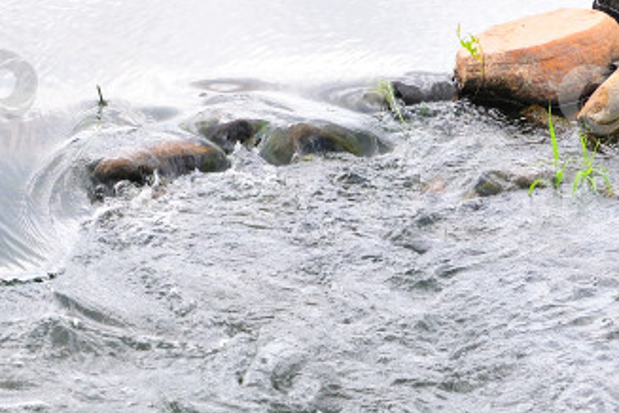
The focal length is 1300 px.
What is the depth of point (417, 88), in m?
6.062
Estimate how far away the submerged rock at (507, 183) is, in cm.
518.8
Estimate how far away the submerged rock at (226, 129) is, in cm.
561.3
